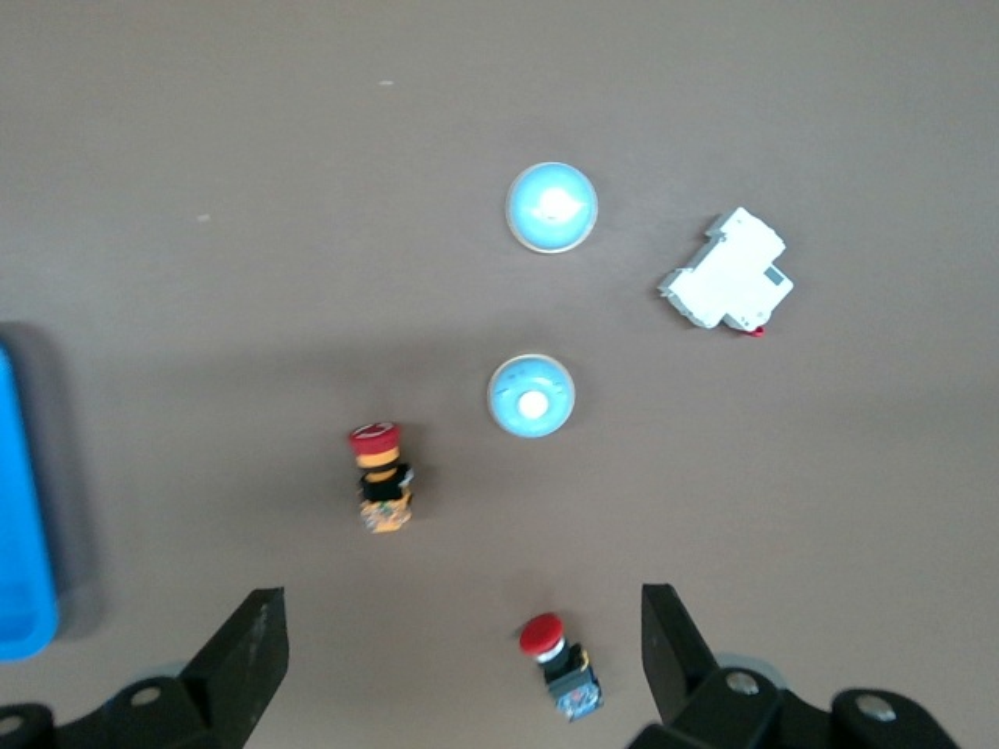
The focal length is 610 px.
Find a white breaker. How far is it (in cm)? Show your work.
Location: (728, 273)
Endpoints: (696, 325), (775, 233)
Size in the image = √((775 - 696)² + (325 - 233)²) = 121 px
Real size ≈ 8.1 cm
Depth = focal length × real size / size in the image = 610 × 8.1 / 121 = 40.8 cm
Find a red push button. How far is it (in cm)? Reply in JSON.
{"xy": [553, 665], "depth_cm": 47.4}
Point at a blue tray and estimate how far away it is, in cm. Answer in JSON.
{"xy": [17, 514], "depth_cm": 45.0}
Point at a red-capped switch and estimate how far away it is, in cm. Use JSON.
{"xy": [383, 478], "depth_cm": 45.2}
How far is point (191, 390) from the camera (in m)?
0.47
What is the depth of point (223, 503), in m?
0.48
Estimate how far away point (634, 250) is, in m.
0.45
